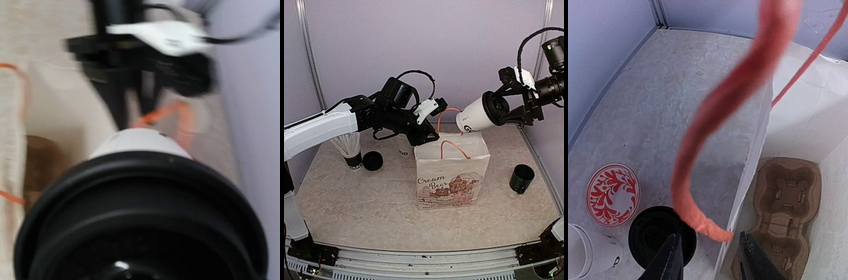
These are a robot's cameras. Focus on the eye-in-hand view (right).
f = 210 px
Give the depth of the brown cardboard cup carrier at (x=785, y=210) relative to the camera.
Roughly 30.5 cm.
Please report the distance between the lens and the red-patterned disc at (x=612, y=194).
Roughly 36.3 cm.
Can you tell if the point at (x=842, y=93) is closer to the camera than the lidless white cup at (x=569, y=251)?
Yes.
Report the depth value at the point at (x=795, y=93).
Roughly 19.2 cm.
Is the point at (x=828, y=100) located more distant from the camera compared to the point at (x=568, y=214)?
No.
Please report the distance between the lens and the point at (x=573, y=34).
Roughly 37.7 cm.
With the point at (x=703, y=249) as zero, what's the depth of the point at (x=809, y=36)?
Roughly 20.7 cm.
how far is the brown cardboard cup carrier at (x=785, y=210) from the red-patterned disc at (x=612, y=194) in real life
Roughly 31.7 cm.
